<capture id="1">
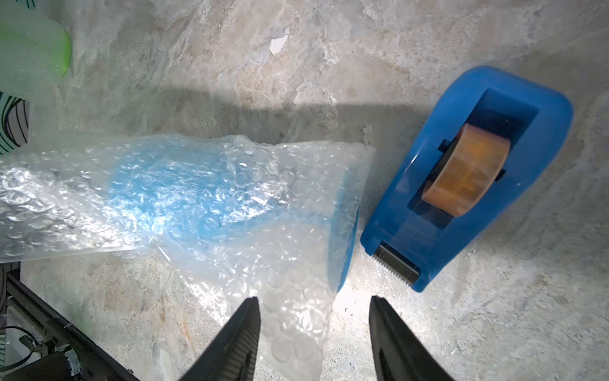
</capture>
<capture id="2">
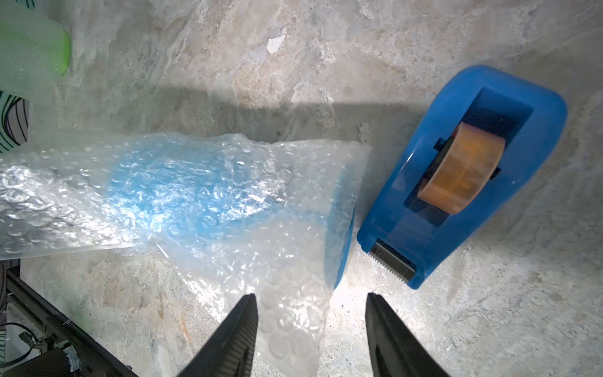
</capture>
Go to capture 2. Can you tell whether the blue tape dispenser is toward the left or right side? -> right
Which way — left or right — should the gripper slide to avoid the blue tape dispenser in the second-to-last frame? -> left
